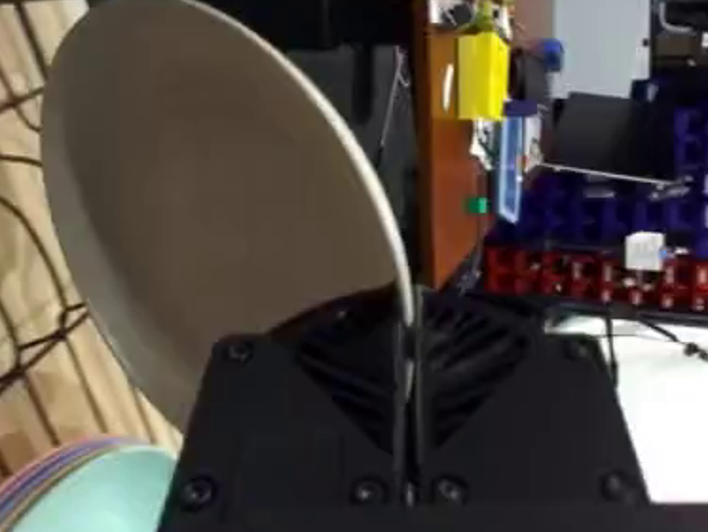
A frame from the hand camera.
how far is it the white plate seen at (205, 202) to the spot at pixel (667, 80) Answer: approx. 3899 mm
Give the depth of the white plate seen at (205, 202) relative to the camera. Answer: approx. 228 mm
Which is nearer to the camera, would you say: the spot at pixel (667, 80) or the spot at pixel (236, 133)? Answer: the spot at pixel (236, 133)
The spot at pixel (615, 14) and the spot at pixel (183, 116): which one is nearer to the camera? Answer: the spot at pixel (183, 116)
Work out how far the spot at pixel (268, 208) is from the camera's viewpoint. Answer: approx. 218 mm
